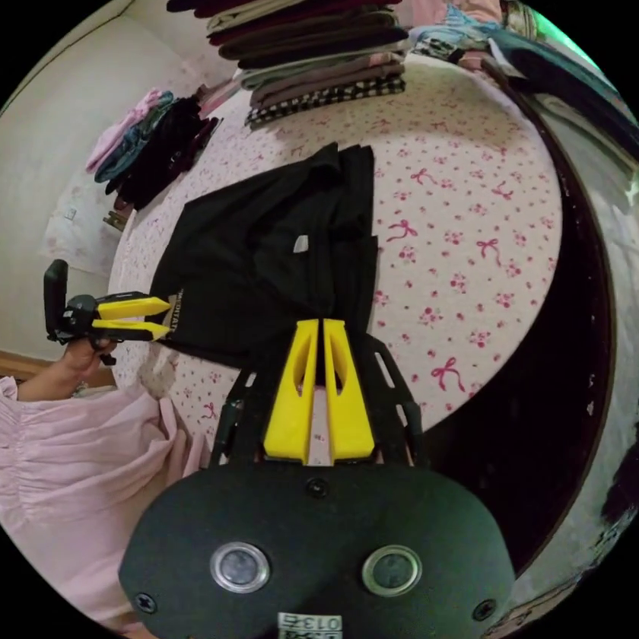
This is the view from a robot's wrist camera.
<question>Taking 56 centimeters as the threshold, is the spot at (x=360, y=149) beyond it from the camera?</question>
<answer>No</answer>
